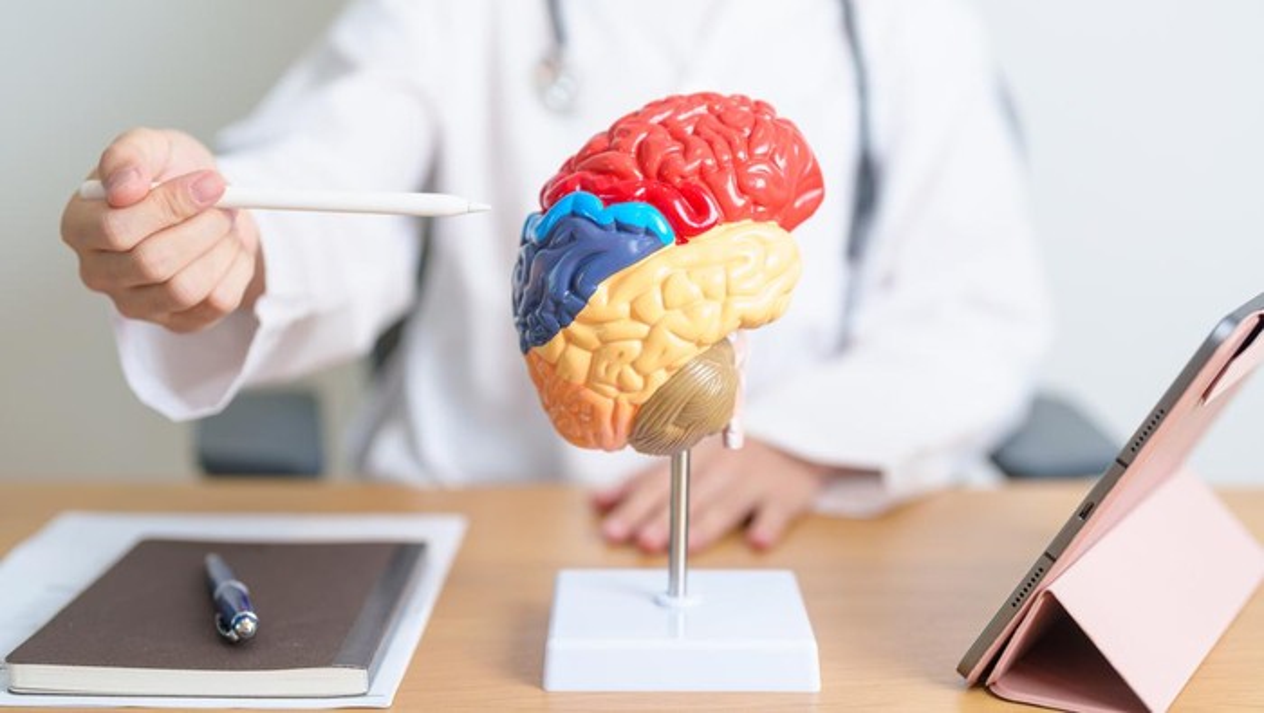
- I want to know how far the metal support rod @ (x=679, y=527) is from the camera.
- Approximately 0.814 metres.
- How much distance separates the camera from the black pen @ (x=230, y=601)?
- About 0.801 metres from the camera.
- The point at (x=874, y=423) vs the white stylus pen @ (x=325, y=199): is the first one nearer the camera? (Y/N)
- N.
